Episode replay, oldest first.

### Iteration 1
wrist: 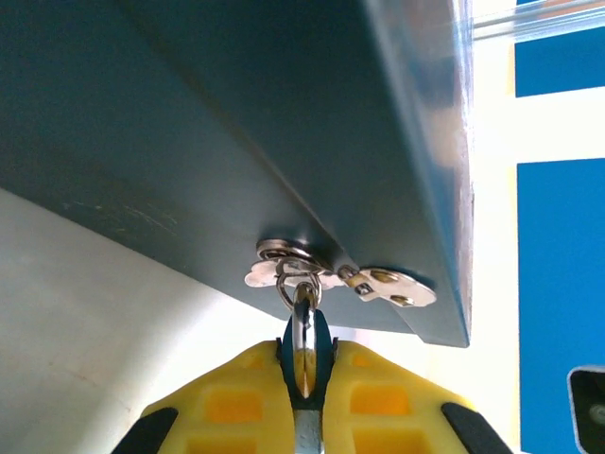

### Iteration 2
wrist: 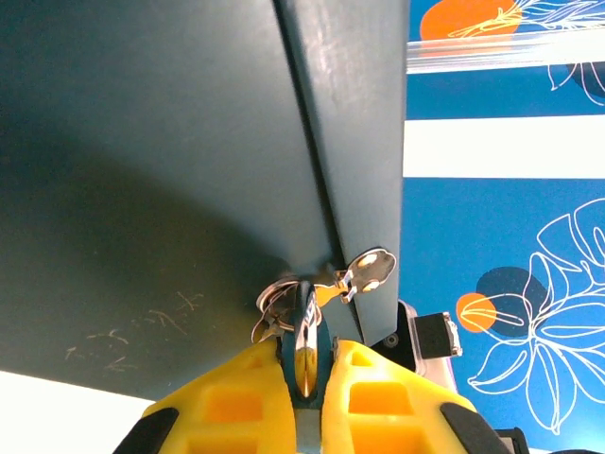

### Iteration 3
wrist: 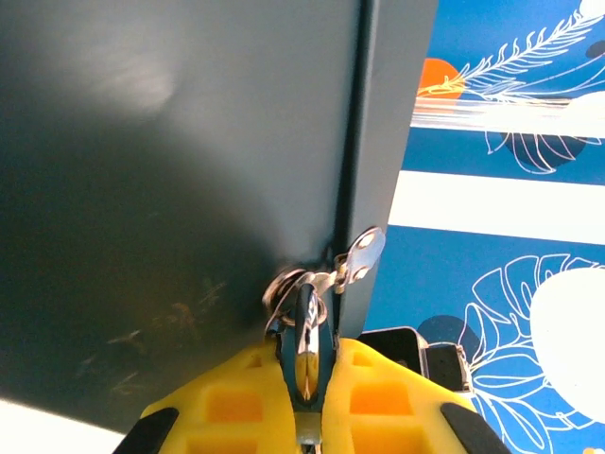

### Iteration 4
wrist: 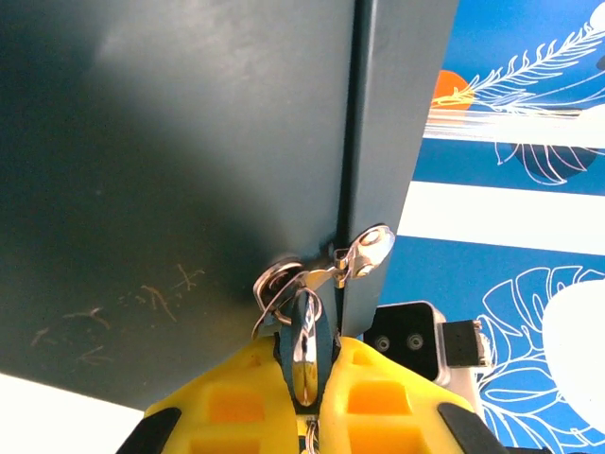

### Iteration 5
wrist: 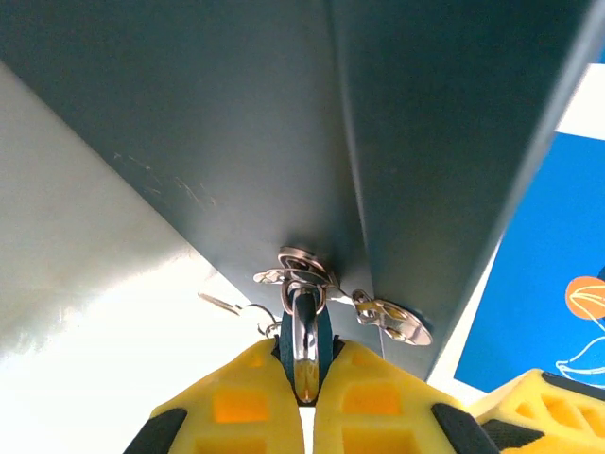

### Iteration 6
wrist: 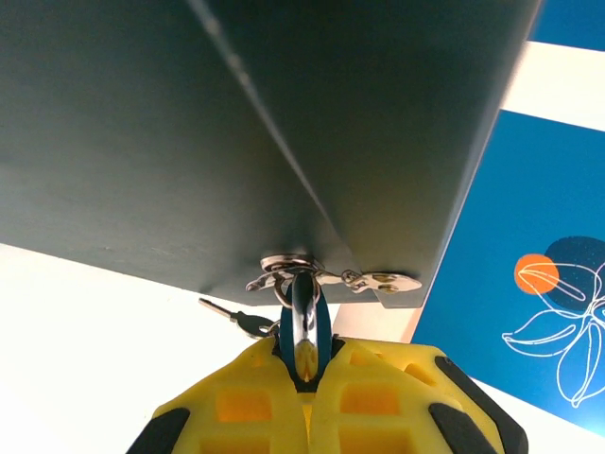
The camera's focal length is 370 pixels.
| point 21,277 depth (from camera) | 12.3 centimetres. |
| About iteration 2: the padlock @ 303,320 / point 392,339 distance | 14.3 centimetres. |
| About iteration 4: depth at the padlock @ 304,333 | 7.9 centimetres. |
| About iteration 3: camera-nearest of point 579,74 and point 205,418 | Point 205,418. |
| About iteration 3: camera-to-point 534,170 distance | 69.3 centimetres. |
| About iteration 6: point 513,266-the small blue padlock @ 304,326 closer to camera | The small blue padlock @ 304,326. |
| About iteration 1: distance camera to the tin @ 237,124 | 4.8 centimetres. |
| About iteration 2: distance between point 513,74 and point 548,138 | 13.7 centimetres. |
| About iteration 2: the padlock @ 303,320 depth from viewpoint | 7.8 centimetres. |
